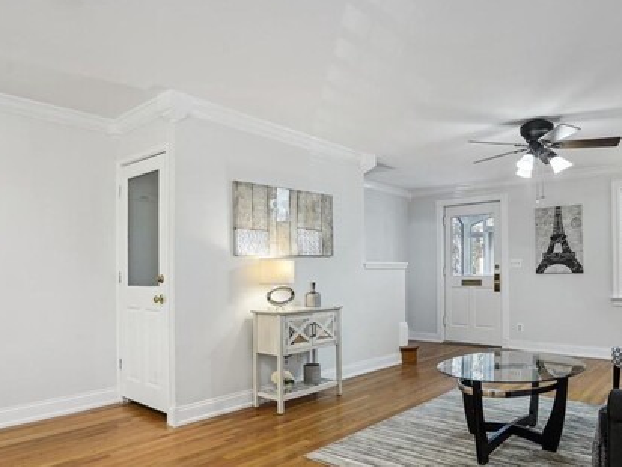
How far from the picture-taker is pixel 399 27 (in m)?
2.66

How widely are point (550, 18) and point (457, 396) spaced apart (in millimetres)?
2986

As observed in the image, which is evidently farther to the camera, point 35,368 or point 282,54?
point 35,368

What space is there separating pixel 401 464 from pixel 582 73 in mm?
2772

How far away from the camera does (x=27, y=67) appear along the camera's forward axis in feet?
10.4

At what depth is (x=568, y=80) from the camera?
10.9ft

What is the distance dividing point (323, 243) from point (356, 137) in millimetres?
1087

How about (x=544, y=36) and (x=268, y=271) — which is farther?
(x=268, y=271)

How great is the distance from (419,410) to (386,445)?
824 mm

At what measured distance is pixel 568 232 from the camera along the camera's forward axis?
615cm

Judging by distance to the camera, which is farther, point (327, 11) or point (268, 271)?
point (268, 271)

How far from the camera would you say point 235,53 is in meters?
2.98

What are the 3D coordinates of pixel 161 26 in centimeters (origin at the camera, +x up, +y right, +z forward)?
(110, -79, 266)

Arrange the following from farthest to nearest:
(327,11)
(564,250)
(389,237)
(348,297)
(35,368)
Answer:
(389,237) > (564,250) > (348,297) > (35,368) > (327,11)

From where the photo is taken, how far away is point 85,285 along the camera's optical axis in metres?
4.03

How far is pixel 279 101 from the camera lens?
12.3ft

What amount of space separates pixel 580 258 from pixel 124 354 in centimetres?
547

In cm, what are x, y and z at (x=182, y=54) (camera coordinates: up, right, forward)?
(107, -77, 300)

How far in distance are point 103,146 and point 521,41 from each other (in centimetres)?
335

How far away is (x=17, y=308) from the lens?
12.0ft

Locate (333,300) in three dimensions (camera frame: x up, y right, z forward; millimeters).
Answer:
(-694, 236, 4867)

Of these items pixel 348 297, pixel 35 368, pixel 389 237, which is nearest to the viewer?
pixel 35 368

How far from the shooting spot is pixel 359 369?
5.10 metres
